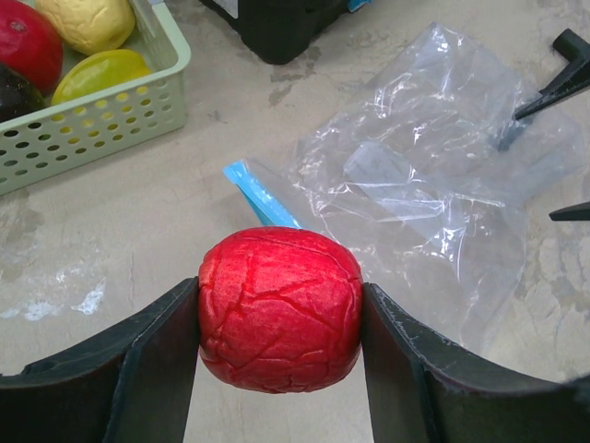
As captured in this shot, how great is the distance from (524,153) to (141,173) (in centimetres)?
38.0

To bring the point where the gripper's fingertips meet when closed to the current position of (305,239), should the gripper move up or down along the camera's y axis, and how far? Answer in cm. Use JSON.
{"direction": "up", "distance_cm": 1.8}

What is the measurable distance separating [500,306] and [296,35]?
1.008 feet

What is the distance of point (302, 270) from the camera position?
135 millimetres

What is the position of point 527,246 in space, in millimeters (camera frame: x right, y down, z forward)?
(223, 24, 373)

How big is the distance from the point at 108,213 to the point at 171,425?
26.1 cm

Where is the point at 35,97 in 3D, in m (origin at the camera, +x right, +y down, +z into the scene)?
(-0.184, -0.088, 0.283)

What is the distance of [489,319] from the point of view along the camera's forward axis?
13.44 inches

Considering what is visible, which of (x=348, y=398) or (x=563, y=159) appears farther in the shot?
(x=563, y=159)

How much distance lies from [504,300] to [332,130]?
22.2 cm

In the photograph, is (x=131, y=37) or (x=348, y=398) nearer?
(x=348, y=398)

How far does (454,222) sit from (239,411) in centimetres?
24.9

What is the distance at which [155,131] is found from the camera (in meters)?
0.346

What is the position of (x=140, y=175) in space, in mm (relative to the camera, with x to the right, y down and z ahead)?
(-132, -39, 343)

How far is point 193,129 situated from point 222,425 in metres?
0.247

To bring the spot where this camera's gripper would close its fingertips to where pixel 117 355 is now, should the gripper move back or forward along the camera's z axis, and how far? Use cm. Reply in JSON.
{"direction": "back", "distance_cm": 6.9}

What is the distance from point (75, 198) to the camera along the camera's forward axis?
32.7cm

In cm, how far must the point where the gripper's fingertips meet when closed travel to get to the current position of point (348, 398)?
19.5

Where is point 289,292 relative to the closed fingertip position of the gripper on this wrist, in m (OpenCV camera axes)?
(0.003, -0.002, -0.019)

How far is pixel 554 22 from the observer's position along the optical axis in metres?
0.496

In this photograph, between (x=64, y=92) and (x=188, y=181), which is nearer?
(x=64, y=92)

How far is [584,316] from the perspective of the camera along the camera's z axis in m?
0.356

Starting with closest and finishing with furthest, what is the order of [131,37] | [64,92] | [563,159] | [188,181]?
1. [64,92]
2. [188,181]
3. [131,37]
4. [563,159]

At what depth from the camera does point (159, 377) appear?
9.4 cm

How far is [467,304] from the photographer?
34.3cm

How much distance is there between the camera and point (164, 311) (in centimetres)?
10.8

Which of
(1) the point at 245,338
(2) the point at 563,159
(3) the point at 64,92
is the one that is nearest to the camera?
(1) the point at 245,338
